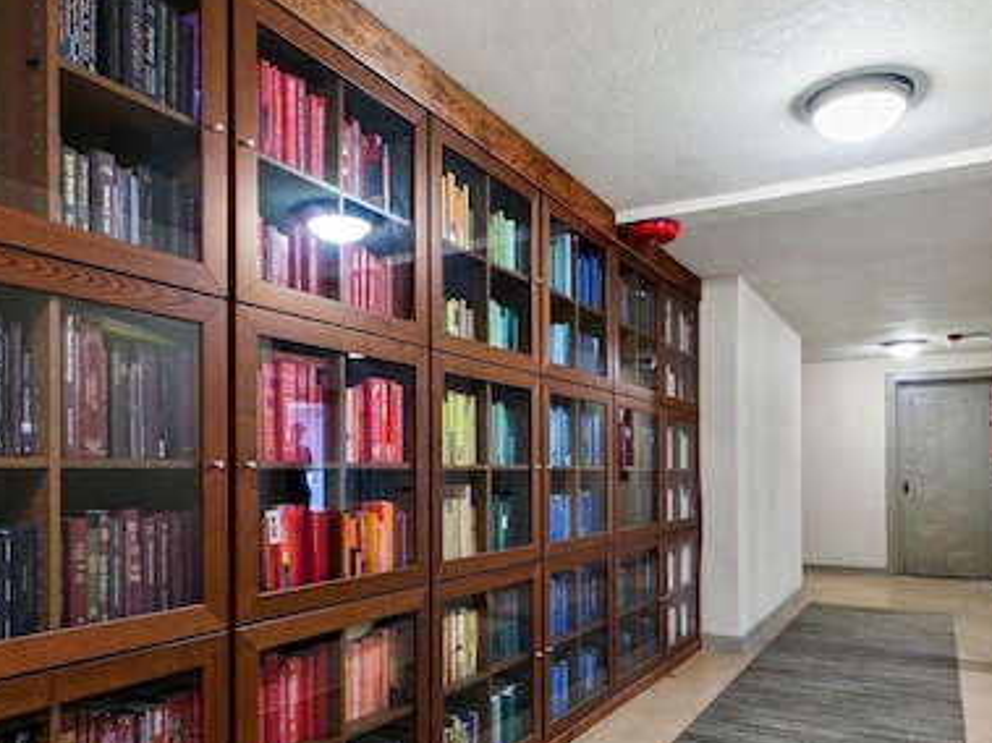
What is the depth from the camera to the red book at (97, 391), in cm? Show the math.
Edges: (96, 328), (95, 456)
Real span across the line of sight ≈ 26.5 cm
Apparent span = √((96 - 95)² + (456 - 328)²) = 128 px
Focal length ≈ 730 px
Distance from the camera = focal length · real span / apparent span = 730 · 26.5 / 128 = 151.1 cm
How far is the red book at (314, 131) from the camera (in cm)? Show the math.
Edges: (316, 94), (314, 176)
Real span across the line of sight ≈ 23.1 cm
Apparent span = √((316 - 314)² + (176 - 94)²) = 82 px
Distance from the camera = focal length · real span / apparent span = 730 · 23.1 / 82 = 205.6 cm
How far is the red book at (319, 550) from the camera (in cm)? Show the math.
Edges: (316, 510), (318, 582)
Real span across the line of sight ≈ 19.6 cm
Apparent span = √((318 - 316)² + (582 - 510)²) = 72 px
Distance from the camera = focal length · real span / apparent span = 730 · 19.6 / 72 = 198.7 cm
